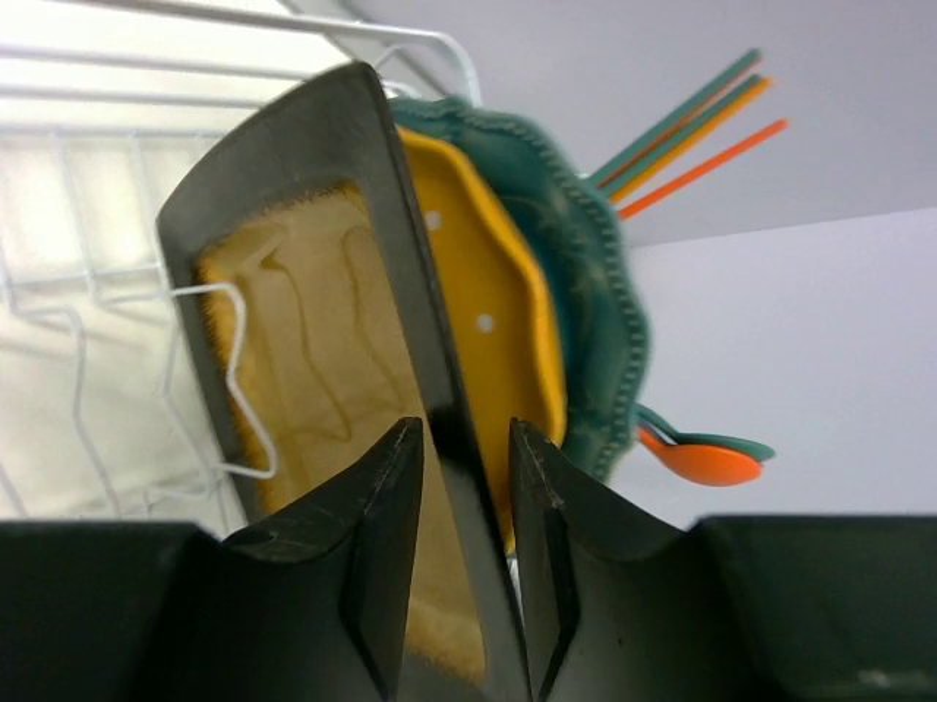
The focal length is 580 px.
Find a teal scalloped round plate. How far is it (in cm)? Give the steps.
Position in the image: (567, 223)
Edges: (475, 109), (636, 426)
Apparent size = sqrt((636 - 475)^2 + (426 - 109)^2) = 356 px
Physical size ≈ 13.0 cm
Distance from the camera = focal length * physical size / apparent size = 580 * 13.0 / 356 = 21.2 cm
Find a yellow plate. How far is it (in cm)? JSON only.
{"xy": [495, 293], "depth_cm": 19.6}
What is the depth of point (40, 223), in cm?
25.2
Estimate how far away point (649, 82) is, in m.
0.35
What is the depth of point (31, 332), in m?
0.25
